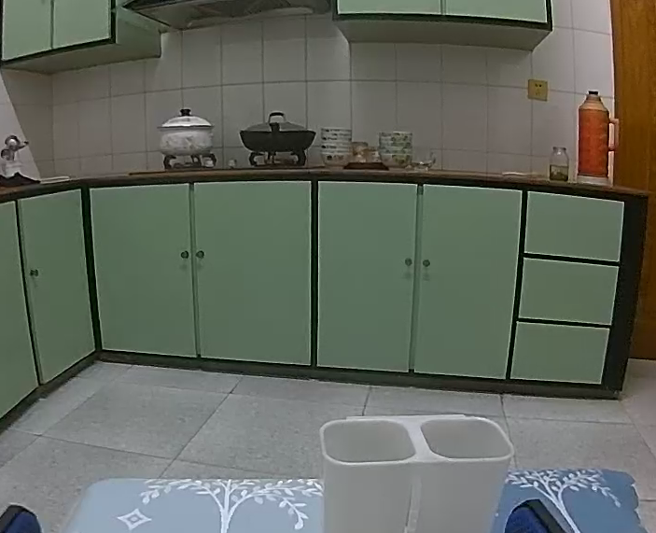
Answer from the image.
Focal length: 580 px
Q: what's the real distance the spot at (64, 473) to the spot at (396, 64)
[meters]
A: ~2.06 metres
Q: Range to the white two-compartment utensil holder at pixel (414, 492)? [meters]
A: ~0.42 metres
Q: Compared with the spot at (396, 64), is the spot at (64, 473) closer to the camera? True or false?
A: True
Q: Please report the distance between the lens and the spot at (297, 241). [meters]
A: ~2.08 metres
